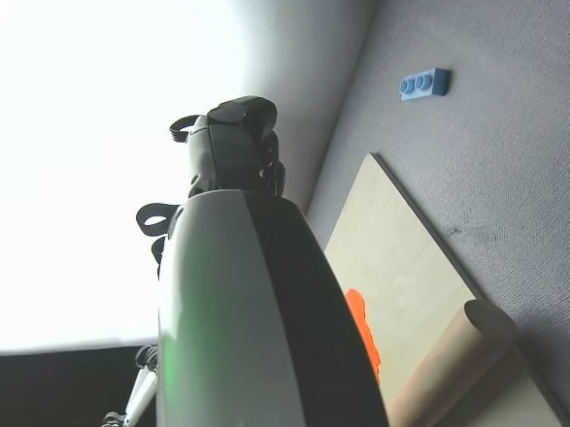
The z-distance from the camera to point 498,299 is 15.5 cm.
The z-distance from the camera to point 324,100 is 33.1 cm.
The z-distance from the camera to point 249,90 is 32.3 cm.
